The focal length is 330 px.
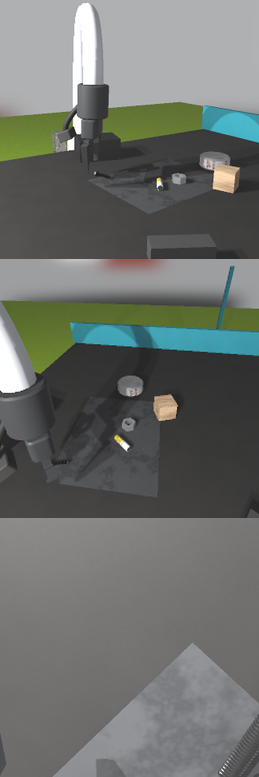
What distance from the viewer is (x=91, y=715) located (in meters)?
0.127

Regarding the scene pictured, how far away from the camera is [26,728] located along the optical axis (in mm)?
130

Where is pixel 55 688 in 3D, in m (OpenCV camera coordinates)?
(-0.027, 0.015, 0.124)

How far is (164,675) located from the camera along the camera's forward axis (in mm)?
120

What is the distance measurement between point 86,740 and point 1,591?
2.55 inches

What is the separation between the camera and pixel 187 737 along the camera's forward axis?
130mm

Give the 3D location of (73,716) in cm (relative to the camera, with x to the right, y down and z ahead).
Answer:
(-2.1, 2.7, 12.8)

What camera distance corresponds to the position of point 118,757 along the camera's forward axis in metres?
0.134

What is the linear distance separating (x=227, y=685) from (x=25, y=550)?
0.084m

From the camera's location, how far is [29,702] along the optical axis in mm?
126

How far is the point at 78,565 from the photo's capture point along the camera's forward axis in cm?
10.7

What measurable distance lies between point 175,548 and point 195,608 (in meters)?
0.021

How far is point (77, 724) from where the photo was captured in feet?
0.423

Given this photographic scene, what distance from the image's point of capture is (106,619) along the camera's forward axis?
0.372ft

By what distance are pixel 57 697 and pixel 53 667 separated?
1.2 centimetres

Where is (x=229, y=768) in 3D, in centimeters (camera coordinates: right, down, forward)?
(3.9, 4.6, 12.5)
